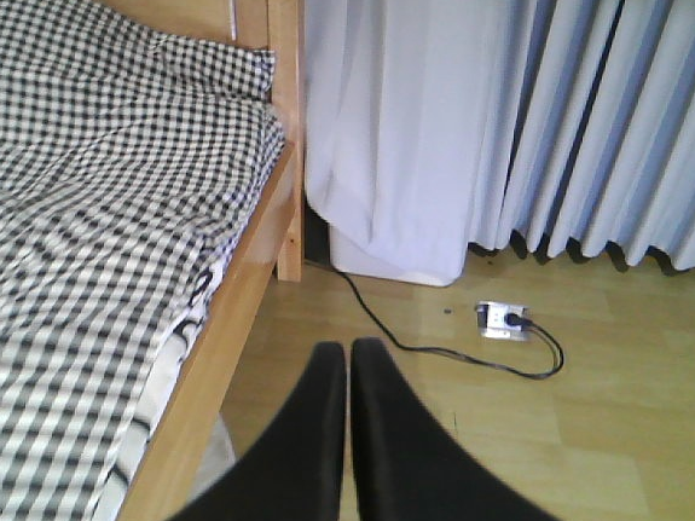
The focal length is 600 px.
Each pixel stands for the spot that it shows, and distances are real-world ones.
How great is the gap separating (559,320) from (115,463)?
1.19 meters

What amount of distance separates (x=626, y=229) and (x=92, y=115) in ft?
4.40

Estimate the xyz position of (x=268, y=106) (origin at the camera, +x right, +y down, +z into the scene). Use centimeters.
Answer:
(-16.3, -31.9, 122.6)

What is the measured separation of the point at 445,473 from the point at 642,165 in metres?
1.62

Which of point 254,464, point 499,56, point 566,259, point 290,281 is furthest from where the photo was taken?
point 566,259

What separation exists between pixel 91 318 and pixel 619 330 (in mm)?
1269

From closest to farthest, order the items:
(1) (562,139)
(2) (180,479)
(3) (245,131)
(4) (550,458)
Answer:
(2) (180,479)
(3) (245,131)
(4) (550,458)
(1) (562,139)

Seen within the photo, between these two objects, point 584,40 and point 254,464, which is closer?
point 254,464

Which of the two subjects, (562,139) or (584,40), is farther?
(562,139)

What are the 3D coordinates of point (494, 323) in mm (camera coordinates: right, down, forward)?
(356, 152, 1458)

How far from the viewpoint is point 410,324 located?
1463 millimetres

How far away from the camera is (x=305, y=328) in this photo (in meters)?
1.44

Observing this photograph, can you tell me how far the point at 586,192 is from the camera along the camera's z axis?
1543 mm

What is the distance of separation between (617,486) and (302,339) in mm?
702

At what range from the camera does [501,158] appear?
1485 mm

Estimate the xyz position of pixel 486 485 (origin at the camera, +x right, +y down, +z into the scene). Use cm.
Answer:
(1.6, 2.6, 7.2)

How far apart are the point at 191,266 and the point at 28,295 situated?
0.18 m

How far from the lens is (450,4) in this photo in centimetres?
120.8

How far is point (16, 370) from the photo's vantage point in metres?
0.56

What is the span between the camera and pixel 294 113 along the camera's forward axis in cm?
128.0

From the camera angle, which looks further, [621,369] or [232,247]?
[621,369]

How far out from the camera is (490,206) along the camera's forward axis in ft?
5.16

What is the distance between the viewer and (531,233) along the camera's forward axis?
63.96 inches
